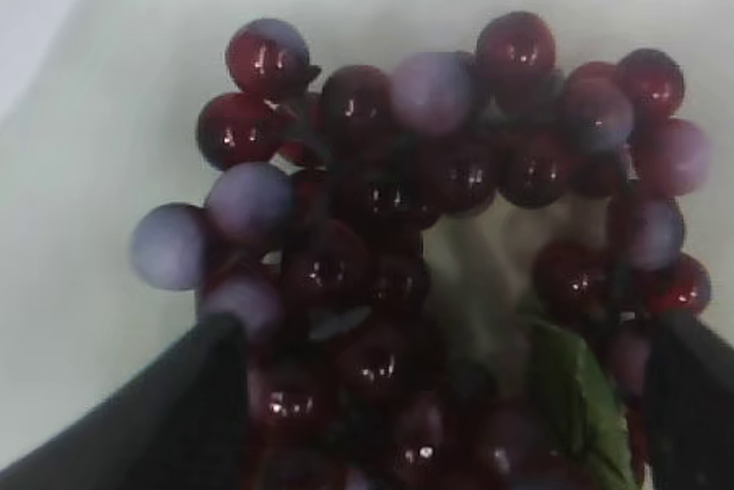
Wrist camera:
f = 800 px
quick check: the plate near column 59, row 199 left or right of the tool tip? left
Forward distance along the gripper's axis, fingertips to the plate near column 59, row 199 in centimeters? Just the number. 9
